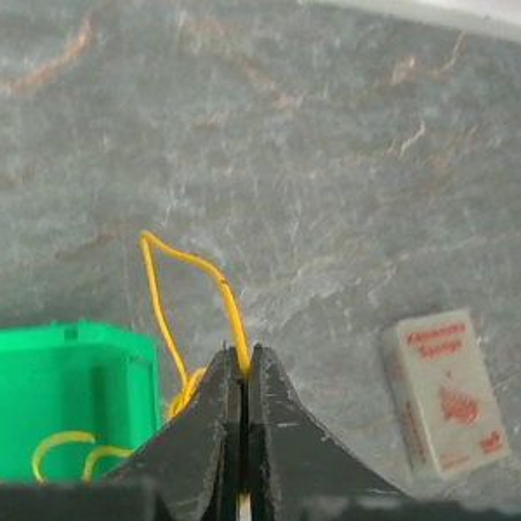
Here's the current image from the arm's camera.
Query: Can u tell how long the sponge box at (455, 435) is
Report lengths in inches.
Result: 4.3
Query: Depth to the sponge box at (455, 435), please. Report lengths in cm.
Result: 47.3
